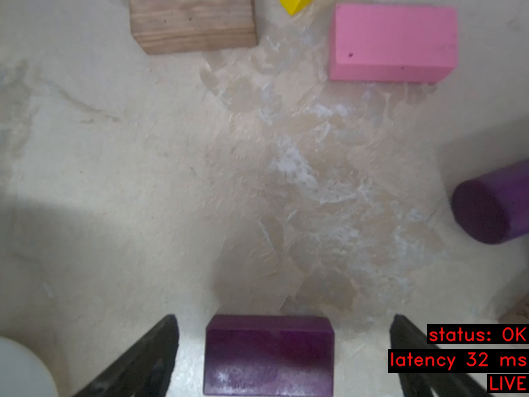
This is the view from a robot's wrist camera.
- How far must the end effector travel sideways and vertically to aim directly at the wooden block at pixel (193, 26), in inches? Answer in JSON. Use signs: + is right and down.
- {"right_in": -1.8, "down_in": -4.3}
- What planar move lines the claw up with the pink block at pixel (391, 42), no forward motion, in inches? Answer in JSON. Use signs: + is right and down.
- {"right_in": 2.0, "down_in": -4.1}
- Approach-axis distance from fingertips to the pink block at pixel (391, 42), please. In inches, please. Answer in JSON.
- {"estimate_in": 2.7}
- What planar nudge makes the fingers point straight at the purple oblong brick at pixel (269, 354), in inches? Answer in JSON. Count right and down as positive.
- {"right_in": -0.3, "down_in": 0.7}
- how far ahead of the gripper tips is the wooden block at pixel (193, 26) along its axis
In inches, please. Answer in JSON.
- {"estimate_in": 2.8}
